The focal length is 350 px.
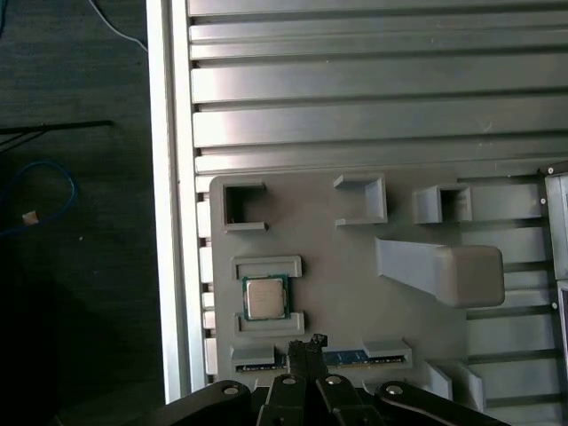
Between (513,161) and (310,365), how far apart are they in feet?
0.96

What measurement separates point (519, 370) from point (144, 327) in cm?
109.0

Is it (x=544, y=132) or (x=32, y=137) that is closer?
(x=544, y=132)

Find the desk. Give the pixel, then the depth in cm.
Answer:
(355,89), 31.8 cm

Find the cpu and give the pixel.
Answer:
(265,296)

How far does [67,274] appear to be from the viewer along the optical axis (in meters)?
1.15

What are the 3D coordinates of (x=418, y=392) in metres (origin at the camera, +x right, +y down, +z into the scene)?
(0.041, 0.053, 0.106)

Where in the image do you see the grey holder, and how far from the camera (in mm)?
[337,266], 305 mm

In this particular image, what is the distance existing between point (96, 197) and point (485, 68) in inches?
45.97

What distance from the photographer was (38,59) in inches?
46.47

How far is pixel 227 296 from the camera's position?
30.3cm

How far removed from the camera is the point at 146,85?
117.0 centimetres

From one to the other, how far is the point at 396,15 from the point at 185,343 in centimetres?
35.4

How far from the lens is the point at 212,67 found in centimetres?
31.9

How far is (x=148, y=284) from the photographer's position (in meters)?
1.15

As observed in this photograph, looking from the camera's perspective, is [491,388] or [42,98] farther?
[42,98]

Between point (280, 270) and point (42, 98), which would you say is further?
point (42, 98)

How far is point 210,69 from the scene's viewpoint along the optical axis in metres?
0.32

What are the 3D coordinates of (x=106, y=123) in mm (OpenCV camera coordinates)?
(-590, -316, 1171)

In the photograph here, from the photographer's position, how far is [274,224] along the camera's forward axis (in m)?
0.31
